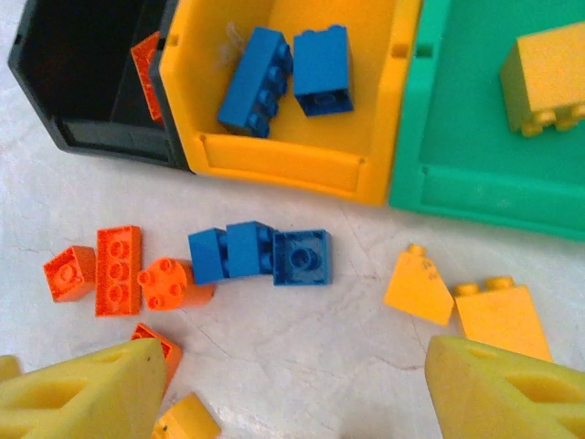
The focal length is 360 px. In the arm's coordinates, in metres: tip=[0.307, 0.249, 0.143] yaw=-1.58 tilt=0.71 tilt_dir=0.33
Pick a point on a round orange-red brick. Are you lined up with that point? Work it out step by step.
Round orange-red brick: at (169, 284)
Spot straight below the gripper: (354, 321)
Offset right in the picture ≈ -0.100 m
Offset up in the picture ≈ 0.023 m
Picture right, in the arm's axes = (cos(yaw), sin(yaw)) = (cos(-1.58), sin(-1.58)) = (-0.009, -1.000)
Picture up, in the arm's axes = (-sin(yaw), cos(yaw)) = (1.000, -0.009)
Move = offset right · picture right + offset up · picture up = -0.100 · (-0.009, -1.000) + 0.023 · (1.000, -0.009) = (0.024, 0.100) m
Target = tip + move = (0.307, 0.249) + (0.024, 0.100) = (0.331, 0.349) m
Distance to move = √(0.024² + 0.100²) = 0.103 m
Lined up (within 0.02 m)? 0.103 ≥ 0.02, so no
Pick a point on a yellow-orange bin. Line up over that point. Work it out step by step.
Yellow-orange bin: at (274, 160)
Spot straight below the gripper: (354, 321)
Offset right in the picture ≈ -0.033 m
Offset up in the picture ≈ 0.089 m
Picture right, in the arm's axes = (cos(yaw), sin(yaw)) = (cos(-1.58), sin(-1.58)) = (-0.009, -1.000)
Picture up, in the arm's axes = (-sin(yaw), cos(yaw)) = (1.000, -0.009)
Move = offset right · picture right + offset up · picture up = -0.033 · (-0.009, -1.000) + 0.089 · (1.000, -0.009) = (0.089, 0.032) m
Target = tip + move = (0.307, 0.249) + (0.089, 0.032) = (0.396, 0.281) m
Distance to move = √(0.089² + 0.032²) = 0.095 m
Lined up before the move (within 0.02 m)? 0.095 ≥ 0.02, so no
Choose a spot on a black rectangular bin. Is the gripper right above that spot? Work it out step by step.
Black rectangular bin: at (82, 55)
Spot straight below the gripper: (354, 321)
Offset right in the picture ≈ -0.182 m
Offset up in the picture ≈ 0.189 m
Picture right, in the arm's axes = (cos(yaw), sin(yaw)) = (cos(-1.58), sin(-1.58)) = (-0.009, -1.000)
Picture up, in the arm's axes = (-sin(yaw), cos(yaw)) = (1.000, -0.009)
Move = offset right · picture right + offset up · picture up = -0.182 · (-0.009, -1.000) + 0.189 · (1.000, -0.009) = (0.191, 0.180) m
Target = tip + move = (0.307, 0.249) + (0.191, 0.180) = (0.498, 0.429) m
Distance to move = √(0.191² + 0.180²) = 0.262 m
Lined up (within 0.02 m)? 0.262 ≥ 0.02, so no
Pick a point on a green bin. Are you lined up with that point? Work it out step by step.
Green bin: at (475, 155)
Spot straight below the gripper: (354, 321)
Offset right in the picture ≈ 0.075 m
Offset up in the picture ≈ 0.093 m
Picture right, in the arm's axes = (cos(yaw), sin(yaw)) = (cos(-1.58), sin(-1.58)) = (-0.009, -1.000)
Picture up, in the arm's axes = (-sin(yaw), cos(yaw)) = (1.000, -0.009)
Move = offset right · picture right + offset up · picture up = 0.075 · (-0.009, -1.000) + 0.093 · (1.000, -0.009) = (0.092, -0.076) m
Target = tip + move = (0.307, 0.249) + (0.092, -0.076) = (0.399, 0.173) m
Distance to move = √(0.092² + (-0.076)²) = 0.119 m
Lined up (within 0.02 m)? 0.119 ≥ 0.02, so no
